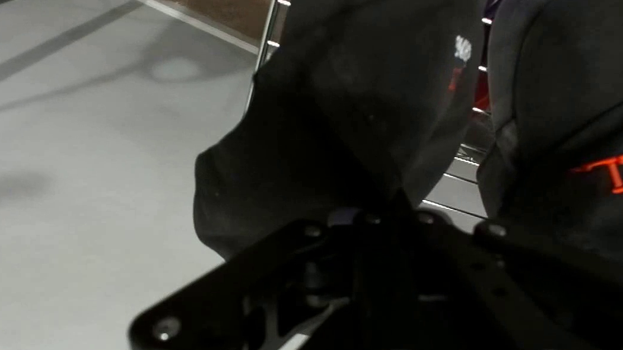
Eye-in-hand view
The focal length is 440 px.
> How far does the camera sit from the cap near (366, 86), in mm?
That's 154 millimeters.
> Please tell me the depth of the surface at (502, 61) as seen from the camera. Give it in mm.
Somewhere near 294 millimeters.
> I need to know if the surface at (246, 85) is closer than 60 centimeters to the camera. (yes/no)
no
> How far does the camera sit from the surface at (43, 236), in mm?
Maybe 502 millimeters.
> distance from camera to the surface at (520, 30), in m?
The surface at (520, 30) sits about 0.278 meters away.
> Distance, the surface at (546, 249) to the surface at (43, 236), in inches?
Somewhere around 21.3 inches.
